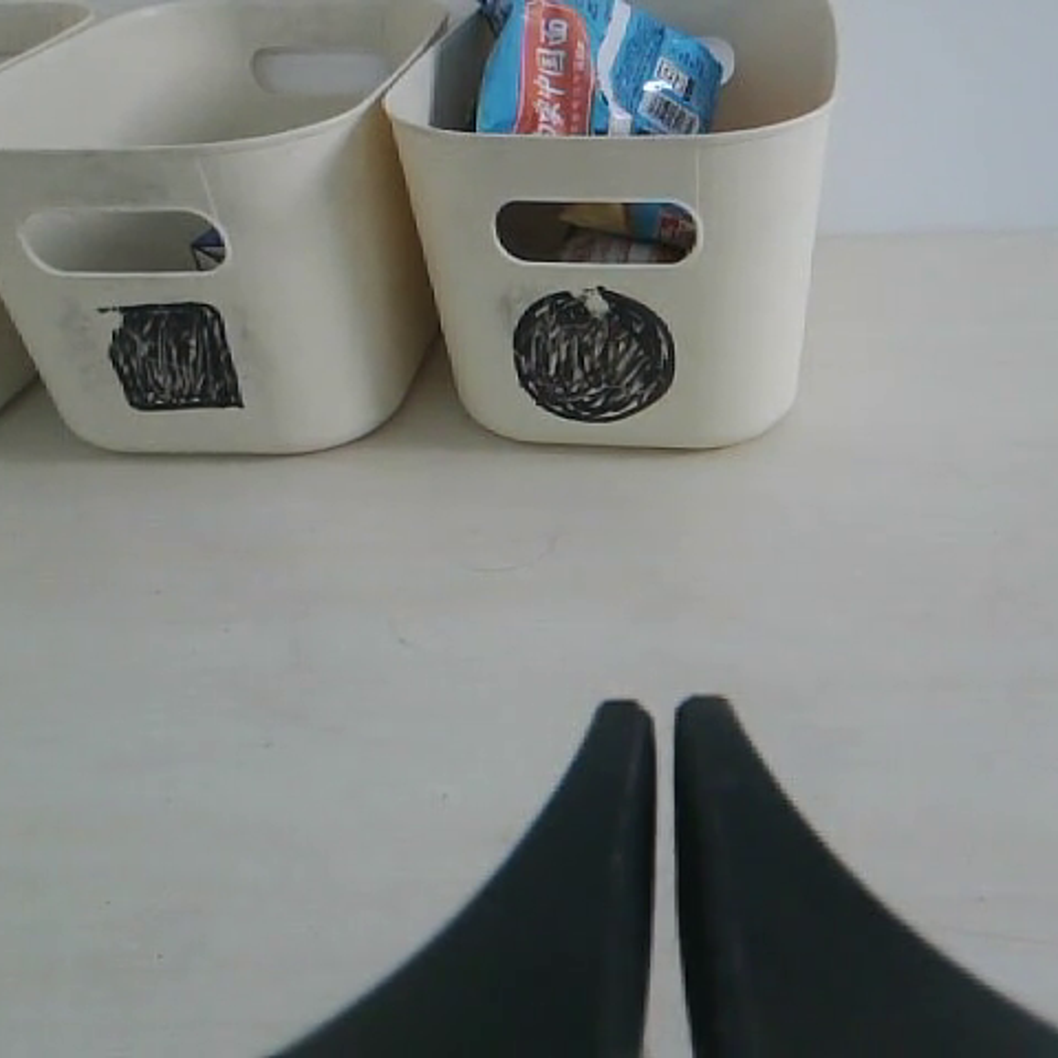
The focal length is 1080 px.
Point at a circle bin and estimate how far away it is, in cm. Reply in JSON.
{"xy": [598, 355], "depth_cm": 44.4}
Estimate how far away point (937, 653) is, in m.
0.374
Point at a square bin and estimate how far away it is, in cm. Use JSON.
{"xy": [179, 355], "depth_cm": 44.4}
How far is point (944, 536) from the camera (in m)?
0.426
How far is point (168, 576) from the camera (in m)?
0.419
